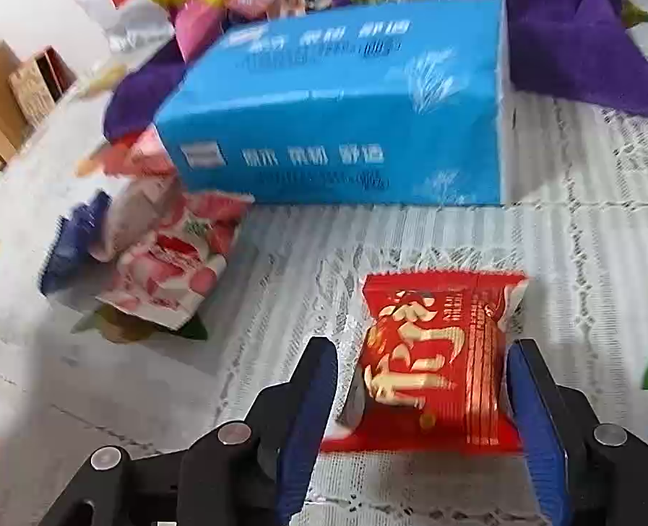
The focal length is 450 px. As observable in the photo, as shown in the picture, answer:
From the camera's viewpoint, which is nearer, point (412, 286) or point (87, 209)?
point (412, 286)

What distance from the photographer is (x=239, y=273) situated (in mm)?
193

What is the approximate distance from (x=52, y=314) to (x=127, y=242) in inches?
2.58

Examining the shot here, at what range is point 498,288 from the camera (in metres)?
0.116

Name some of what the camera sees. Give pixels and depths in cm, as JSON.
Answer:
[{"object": "small red snack", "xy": [439, 358], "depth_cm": 10.5}]

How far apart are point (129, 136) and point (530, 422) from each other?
334mm

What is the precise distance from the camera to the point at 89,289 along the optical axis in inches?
8.72

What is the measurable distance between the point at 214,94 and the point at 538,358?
164mm

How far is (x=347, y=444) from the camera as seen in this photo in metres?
0.110

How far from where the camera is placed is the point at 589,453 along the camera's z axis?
6.5 cm

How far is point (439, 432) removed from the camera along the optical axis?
9.8cm

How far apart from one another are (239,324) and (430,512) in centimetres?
10.1

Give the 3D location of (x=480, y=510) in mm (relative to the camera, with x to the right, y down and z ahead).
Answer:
(40, 72, 107)

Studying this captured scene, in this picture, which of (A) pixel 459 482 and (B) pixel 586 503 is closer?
(B) pixel 586 503

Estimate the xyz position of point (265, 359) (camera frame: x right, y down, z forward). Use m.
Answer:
(-0.022, 0.036, 0.162)

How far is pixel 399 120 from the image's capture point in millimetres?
151

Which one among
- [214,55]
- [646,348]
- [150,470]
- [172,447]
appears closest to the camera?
[150,470]

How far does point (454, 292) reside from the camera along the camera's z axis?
0.385 feet
